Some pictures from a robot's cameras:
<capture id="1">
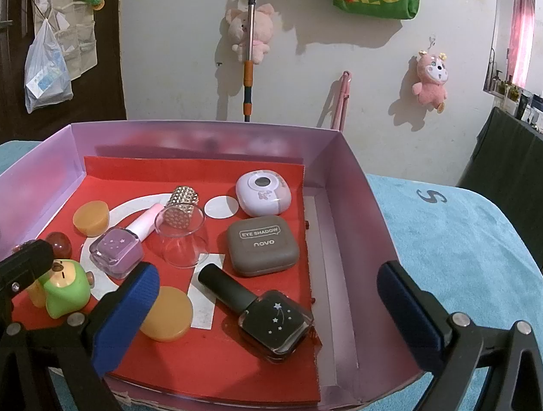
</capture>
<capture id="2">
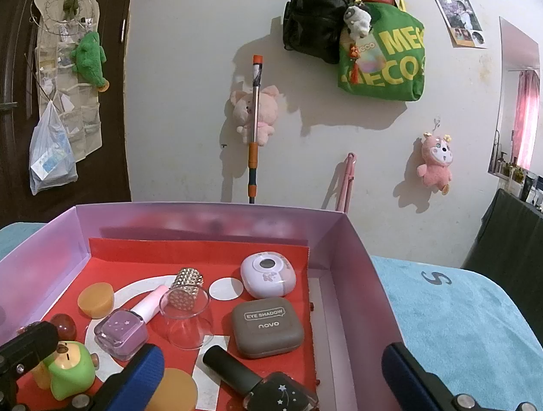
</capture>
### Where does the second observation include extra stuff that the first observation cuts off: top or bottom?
Top

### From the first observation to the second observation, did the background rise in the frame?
No

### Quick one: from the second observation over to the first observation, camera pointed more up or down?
Down

